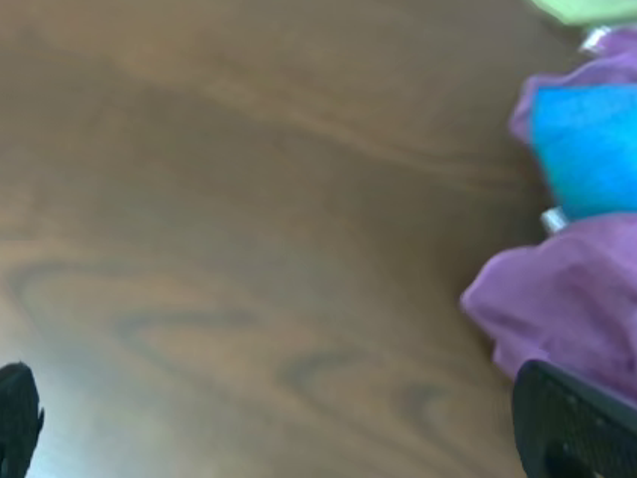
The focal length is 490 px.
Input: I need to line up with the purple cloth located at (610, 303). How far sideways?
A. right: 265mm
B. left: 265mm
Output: A. right: 265mm
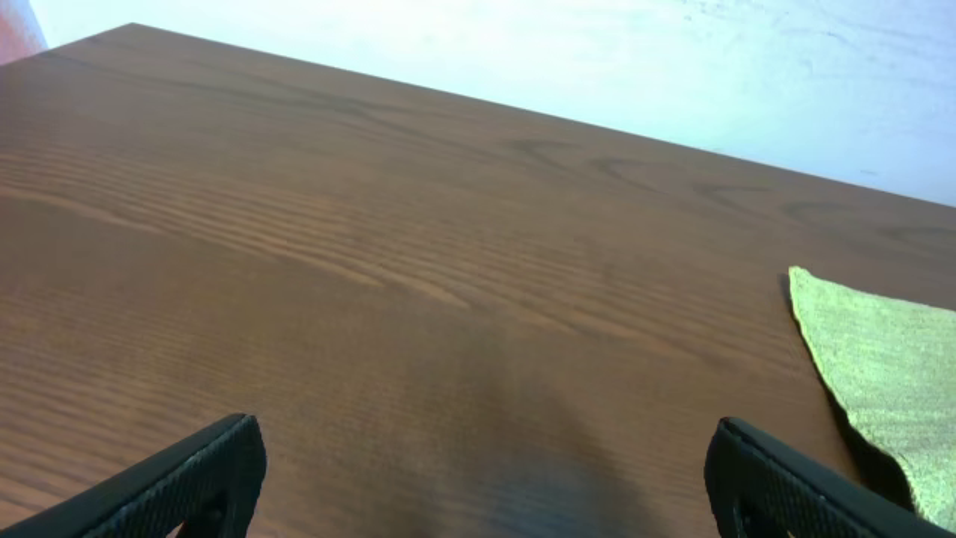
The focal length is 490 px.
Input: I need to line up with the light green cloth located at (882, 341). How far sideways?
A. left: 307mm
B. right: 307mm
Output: B. right: 307mm
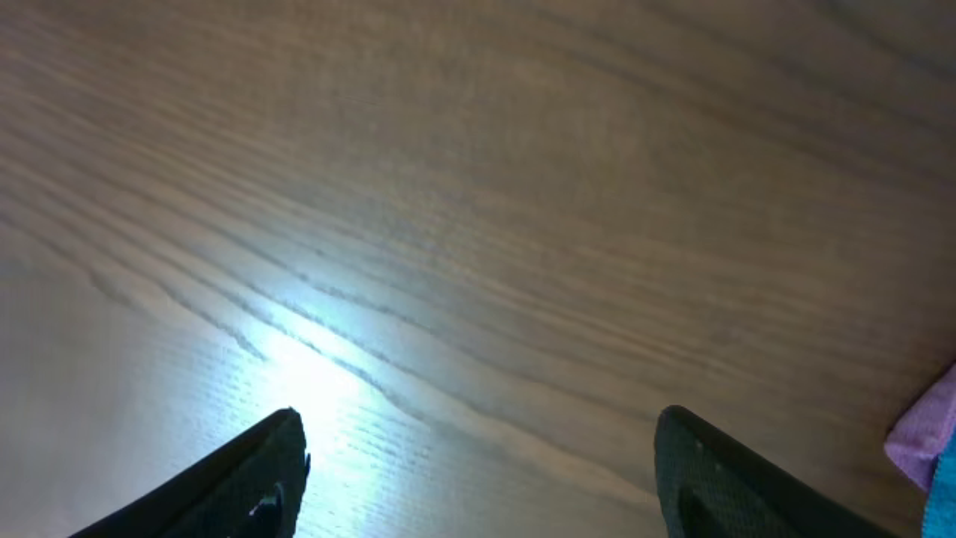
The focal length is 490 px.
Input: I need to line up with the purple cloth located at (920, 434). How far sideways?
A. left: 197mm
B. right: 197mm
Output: B. right: 197mm
